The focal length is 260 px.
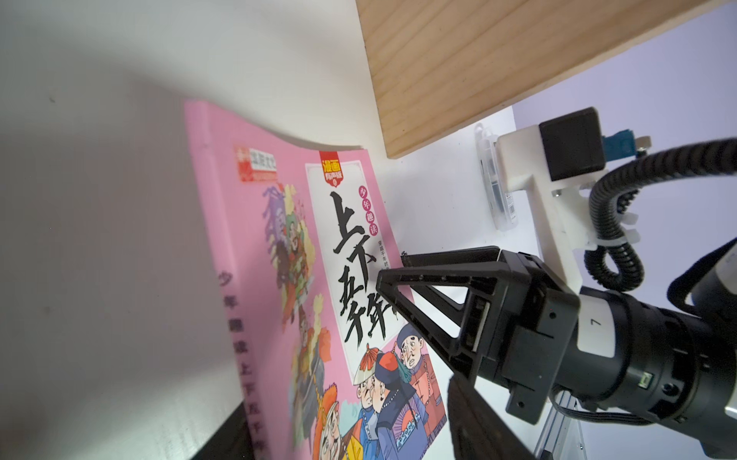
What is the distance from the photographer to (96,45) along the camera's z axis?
110 millimetres

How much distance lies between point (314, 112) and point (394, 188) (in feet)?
0.295

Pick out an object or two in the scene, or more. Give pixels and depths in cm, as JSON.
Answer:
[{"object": "pink cartoon book", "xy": [319, 279], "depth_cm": 15.3}]

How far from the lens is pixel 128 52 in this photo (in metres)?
0.117

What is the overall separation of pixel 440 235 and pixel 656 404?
7.03 inches

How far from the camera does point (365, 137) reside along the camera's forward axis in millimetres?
217

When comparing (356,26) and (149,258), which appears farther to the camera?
(356,26)

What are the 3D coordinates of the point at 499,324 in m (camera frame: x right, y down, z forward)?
(0.074, 0.046, 0.143)

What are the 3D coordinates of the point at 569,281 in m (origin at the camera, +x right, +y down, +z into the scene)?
(0.113, 0.024, 0.142)

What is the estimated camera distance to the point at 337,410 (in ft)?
0.509

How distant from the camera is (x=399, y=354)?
0.205 metres

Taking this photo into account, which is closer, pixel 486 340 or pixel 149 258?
pixel 149 258

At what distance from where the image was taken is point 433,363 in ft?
0.766

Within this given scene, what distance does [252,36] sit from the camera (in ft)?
0.519

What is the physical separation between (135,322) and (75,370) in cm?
2.1

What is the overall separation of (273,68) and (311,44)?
4.5 centimetres

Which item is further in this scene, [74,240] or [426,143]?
[426,143]

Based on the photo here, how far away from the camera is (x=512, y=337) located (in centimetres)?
13.7
